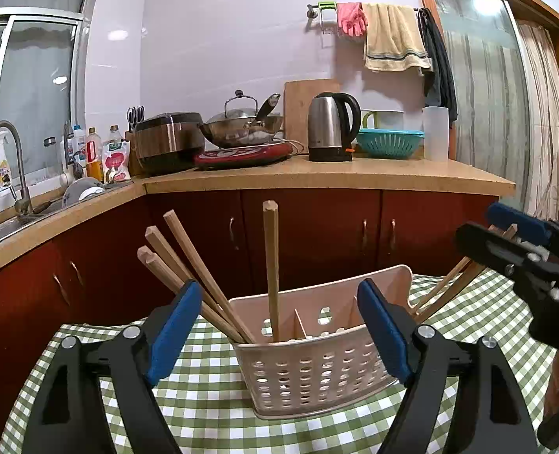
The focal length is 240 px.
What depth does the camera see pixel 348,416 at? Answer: Estimated at 0.203 m.
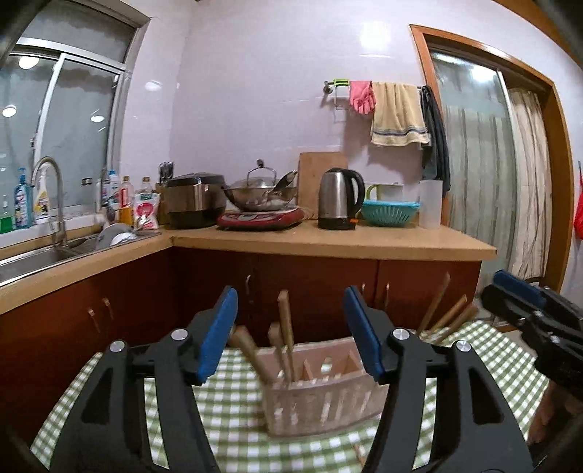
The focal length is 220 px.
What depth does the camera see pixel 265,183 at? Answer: Estimated at 0.821 m.
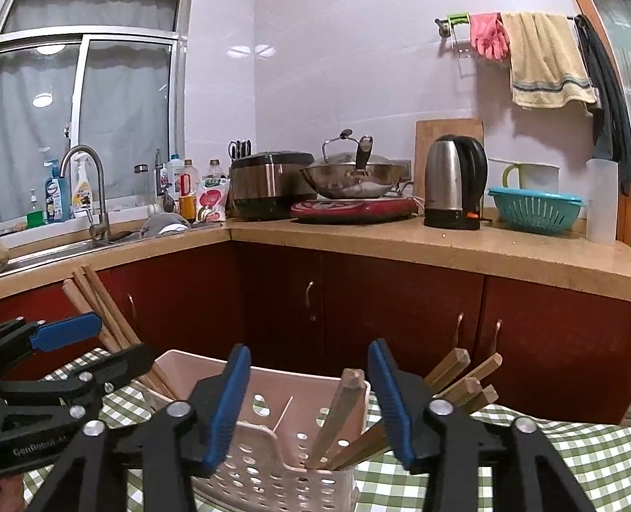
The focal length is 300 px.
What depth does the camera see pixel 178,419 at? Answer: Estimated at 0.070 m.
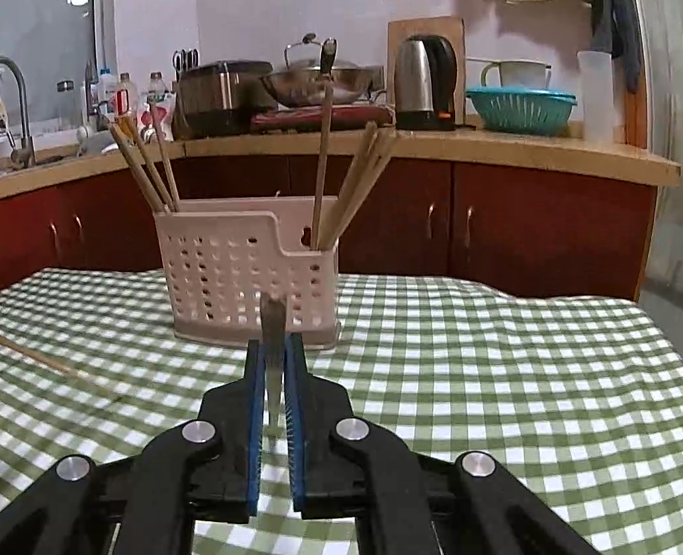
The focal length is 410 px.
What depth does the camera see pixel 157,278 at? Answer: Estimated at 0.601 m.
